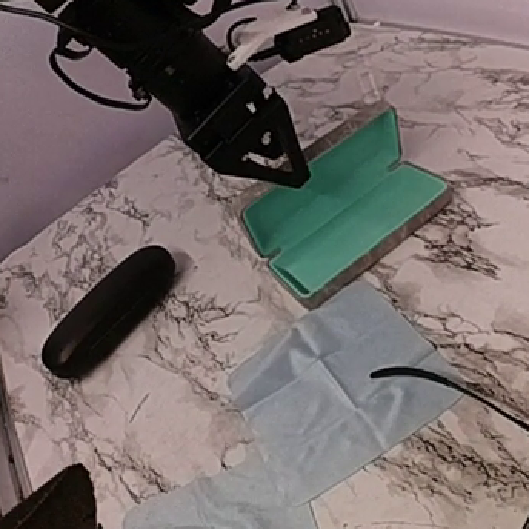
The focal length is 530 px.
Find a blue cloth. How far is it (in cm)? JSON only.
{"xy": [322, 419], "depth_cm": 33.5}
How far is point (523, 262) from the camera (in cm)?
37.3
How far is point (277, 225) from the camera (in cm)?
44.2
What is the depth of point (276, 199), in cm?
43.0
